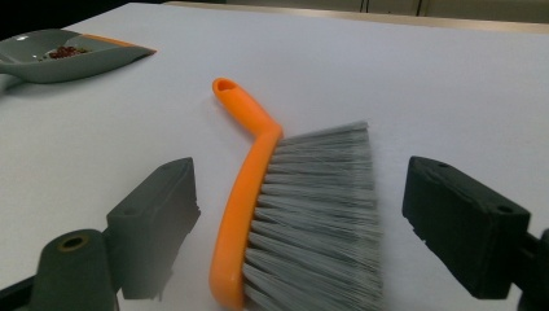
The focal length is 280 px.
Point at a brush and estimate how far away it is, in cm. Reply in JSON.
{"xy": [295, 261], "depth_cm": 13.0}
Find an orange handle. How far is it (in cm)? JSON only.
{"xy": [253, 117], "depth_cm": 21.8}
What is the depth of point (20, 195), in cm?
19.5
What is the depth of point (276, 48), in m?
0.344
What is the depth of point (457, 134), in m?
0.200
